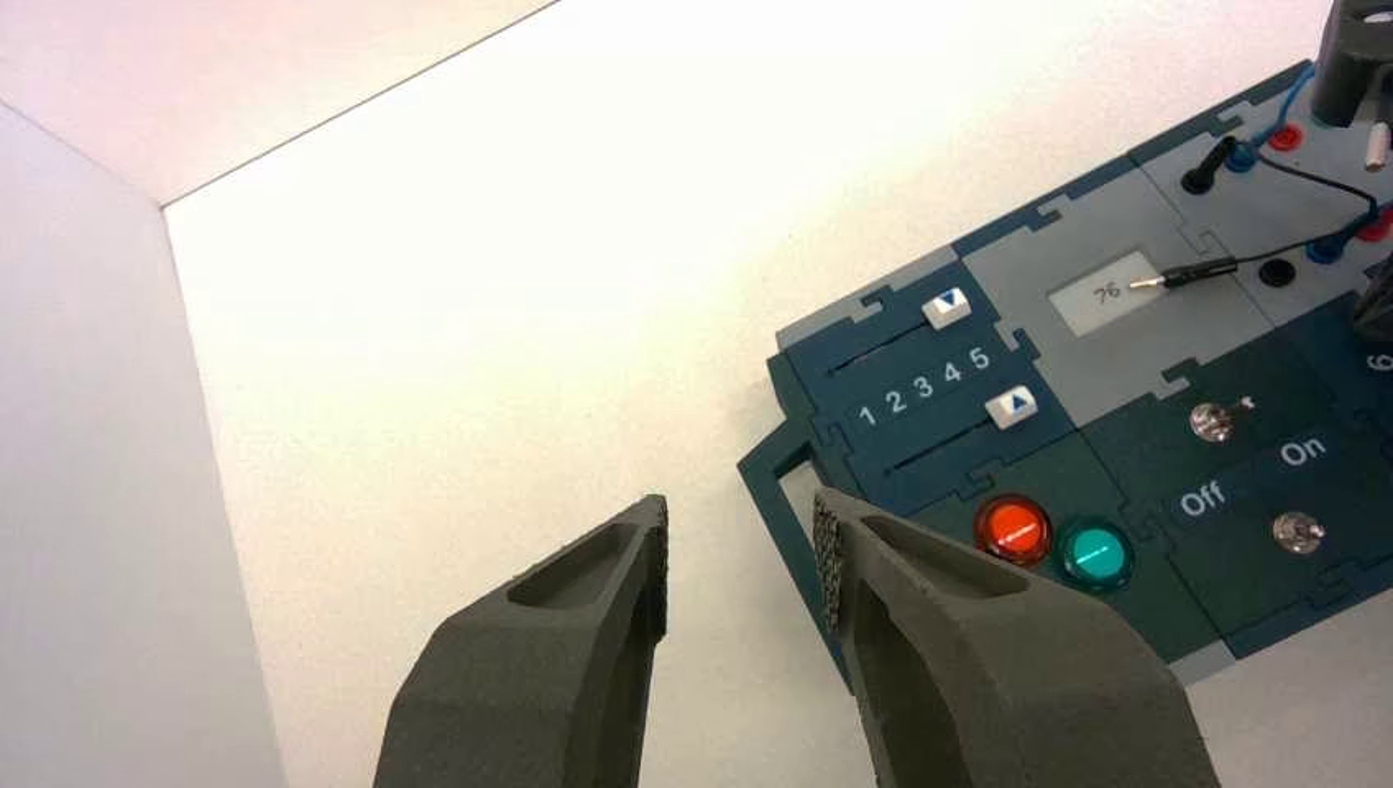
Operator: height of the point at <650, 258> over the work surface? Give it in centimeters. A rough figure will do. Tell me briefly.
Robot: Its height is 0 cm.
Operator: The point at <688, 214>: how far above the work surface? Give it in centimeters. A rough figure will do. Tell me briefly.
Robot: Its height is 0 cm.
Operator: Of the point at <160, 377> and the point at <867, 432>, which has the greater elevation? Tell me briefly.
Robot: It's the point at <867, 432>.
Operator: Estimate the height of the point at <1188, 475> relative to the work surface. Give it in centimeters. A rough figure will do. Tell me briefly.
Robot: Its height is 9 cm.
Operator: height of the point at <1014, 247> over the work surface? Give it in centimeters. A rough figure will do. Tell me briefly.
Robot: It's 9 cm up.
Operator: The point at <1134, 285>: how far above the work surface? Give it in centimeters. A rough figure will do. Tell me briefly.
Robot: Its height is 9 cm.
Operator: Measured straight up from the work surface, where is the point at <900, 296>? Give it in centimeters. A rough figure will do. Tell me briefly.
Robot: Its height is 9 cm.
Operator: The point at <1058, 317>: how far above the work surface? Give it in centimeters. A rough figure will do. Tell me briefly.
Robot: Its height is 9 cm.
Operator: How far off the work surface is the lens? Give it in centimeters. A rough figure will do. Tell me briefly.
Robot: It's 43 cm up.
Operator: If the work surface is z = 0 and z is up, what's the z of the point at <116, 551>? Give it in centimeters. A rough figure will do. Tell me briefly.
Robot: It's 9 cm up.
